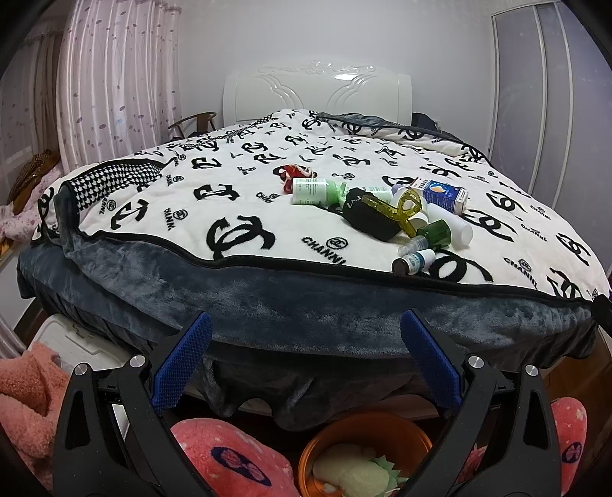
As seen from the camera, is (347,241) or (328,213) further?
(328,213)

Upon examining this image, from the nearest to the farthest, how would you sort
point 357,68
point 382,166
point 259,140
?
1. point 382,166
2. point 259,140
3. point 357,68

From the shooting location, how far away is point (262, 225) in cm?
32.9

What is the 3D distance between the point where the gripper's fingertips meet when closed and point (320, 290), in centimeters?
10.1

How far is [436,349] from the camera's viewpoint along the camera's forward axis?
7.4cm

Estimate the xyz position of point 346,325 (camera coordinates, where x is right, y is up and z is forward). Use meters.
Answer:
(0.036, -0.072, 0.211)

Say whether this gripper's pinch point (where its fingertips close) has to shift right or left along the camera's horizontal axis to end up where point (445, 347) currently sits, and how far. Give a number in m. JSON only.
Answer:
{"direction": "right", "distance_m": 0.052}

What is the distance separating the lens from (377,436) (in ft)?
1.210

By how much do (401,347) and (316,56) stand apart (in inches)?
93.88

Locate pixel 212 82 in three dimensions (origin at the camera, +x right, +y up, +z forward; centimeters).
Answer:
(-98.4, 169.5, 182.0)

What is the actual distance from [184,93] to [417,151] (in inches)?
96.39

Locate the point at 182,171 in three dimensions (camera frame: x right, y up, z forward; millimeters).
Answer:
(-319, 194, 514)

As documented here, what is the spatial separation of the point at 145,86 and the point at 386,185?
2.162 meters

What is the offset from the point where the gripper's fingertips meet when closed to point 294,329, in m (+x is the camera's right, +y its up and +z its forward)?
(-0.013, -0.041, 0.081)

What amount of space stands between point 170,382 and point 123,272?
0.291m

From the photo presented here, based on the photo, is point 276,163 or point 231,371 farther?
point 276,163

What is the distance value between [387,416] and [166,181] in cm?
67.6

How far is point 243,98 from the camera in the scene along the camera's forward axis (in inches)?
73.62

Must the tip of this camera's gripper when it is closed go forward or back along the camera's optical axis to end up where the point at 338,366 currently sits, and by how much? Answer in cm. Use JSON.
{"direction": "forward", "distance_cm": 8.2}

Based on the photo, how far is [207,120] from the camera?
6.815 ft

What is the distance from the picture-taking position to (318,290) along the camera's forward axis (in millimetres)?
231

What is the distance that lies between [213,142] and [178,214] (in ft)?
1.726

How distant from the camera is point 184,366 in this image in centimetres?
7.2

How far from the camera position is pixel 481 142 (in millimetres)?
1903

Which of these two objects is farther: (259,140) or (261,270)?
(259,140)

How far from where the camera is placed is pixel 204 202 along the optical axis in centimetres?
39.3

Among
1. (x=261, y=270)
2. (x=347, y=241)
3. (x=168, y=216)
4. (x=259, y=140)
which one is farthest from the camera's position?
(x=259, y=140)
